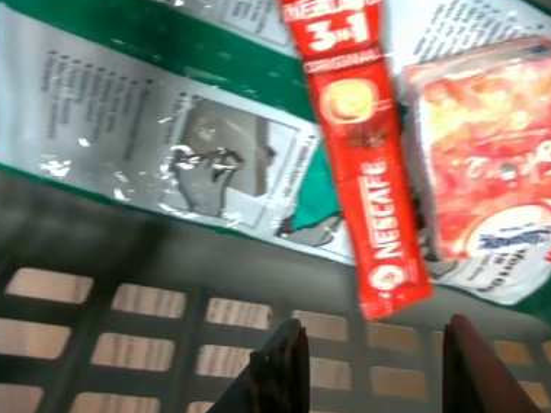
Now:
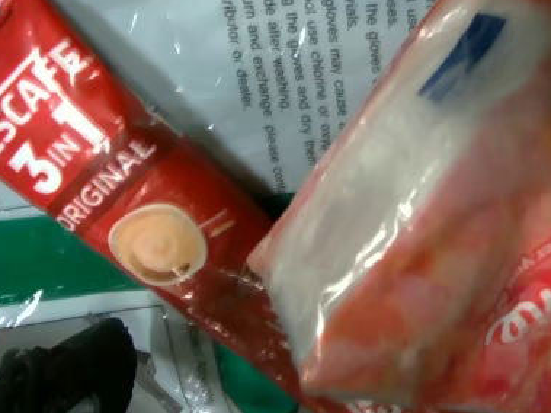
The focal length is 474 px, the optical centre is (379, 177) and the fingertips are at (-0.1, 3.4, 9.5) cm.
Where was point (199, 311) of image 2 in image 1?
[337, 142]
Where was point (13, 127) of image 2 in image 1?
[325, 11]
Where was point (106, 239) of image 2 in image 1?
[329, 85]
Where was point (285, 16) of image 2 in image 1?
[459, 26]
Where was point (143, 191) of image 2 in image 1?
[367, 72]
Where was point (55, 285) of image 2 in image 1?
[251, 89]
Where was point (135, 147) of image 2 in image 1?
[376, 50]
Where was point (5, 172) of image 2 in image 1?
[298, 27]
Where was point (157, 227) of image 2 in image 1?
[358, 92]
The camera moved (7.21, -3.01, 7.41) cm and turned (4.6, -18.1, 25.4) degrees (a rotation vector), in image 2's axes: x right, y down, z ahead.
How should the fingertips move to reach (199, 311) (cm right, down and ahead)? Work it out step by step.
Match in image 1: (337, 142)
Lens distortion: small
Without the rotation = (337, 142) rotated by (-4.6, 18.1, -25.4) degrees = (481, 167)
Disparity in x = 481 - 199 = 282 px
Pixels from centre = 481 - 379 = 102 px
Depth = (focal length · move right - pixels from centre · move ahead) / disparity = (474 · 7.21 - 102 · 7.41) / 282 = (3417.54 - 755.82) / 282 = 2661.72 / 282 = 9.4 cm
Right of the camera = (x - centre x) · depth / focal length = (199 - 379) · 9.4 / 474 = -3.6 cm
Down from the camera = (y - centre y) · depth / focal length = (311 - 177) · 9.4 / 474 = 2.7 cm
From the fingertips = (right, down, depth) - fingertips = (-3.6, 2.7, 9.4) - (-0.1, 3.4, 9.5) = (-3.5, -0.7, -0.1) cm
Between the fingers? maybe
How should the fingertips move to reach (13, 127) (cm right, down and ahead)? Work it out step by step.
Match in image 1: (325, 11)
Lens distortion: small
Without the rotation = (325, 11) rotated by (-4.6, 18.1, -25.4) degrees = (414, 58)
Disparity in x = 414 - 13 = 401 px
Pixels from centre = 414 - 379 = 35 px
Depth = (focal length · move right - pixels from centre · move ahead) / disparity = (474 · 7.21 - 35 · 7.41) / 401 = (3417.54 - 259.35) / 401 = 3158.19 / 401 = 7.9 cm
Right of the camera = (x - centre x) · depth / focal length = (13 - 379) · 7.9 / 474 = -6.1 cm
Down from the camera = (y - centre y) · depth / focal length = (127 - 177) · 7.9 / 474 = -0.8 cm
From the fingertips = (right, down, depth) - fingertips = (-6.1, -0.8, 7.9) - (-0.1, 3.4, 9.5) = (-6.0, -4.2, -1.6) cm
Between the fingers? no
